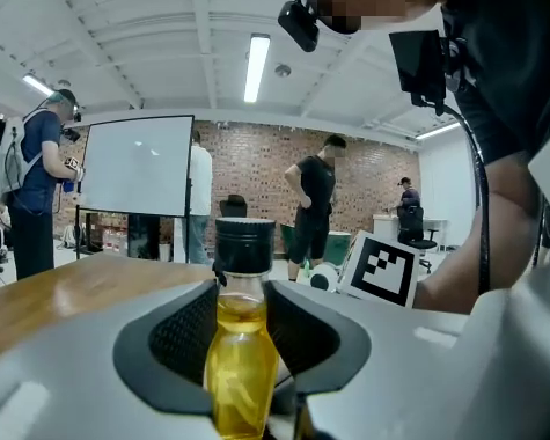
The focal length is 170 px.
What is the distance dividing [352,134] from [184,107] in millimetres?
3532

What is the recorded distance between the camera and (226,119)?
281.8cm

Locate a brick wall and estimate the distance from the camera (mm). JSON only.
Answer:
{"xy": [259, 166], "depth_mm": 3049}

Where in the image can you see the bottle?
(243, 363)

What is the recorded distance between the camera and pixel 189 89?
2.281m

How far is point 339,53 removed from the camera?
166.7cm

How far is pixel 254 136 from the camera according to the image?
2.998 metres

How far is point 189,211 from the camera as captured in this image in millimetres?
1279

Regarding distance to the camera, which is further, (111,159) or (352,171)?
(352,171)

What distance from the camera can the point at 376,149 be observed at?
362.5 centimetres

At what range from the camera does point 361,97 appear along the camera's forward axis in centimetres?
263.7

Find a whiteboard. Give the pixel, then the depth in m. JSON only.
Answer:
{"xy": [141, 166], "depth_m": 1.167}

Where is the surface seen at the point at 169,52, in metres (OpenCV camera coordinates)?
(-1.289, -2.179, 1.397)

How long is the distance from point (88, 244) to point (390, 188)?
20.363ft

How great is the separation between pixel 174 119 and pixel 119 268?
136.2 cm

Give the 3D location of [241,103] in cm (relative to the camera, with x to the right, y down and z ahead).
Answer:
(-57.8, -221.3, 284.7)

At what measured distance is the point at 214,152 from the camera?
2.822 m

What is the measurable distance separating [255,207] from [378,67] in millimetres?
2952

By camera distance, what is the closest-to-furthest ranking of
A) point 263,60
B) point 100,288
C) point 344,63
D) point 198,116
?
point 100,288 → point 263,60 → point 344,63 → point 198,116

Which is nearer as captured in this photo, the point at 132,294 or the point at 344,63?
the point at 132,294
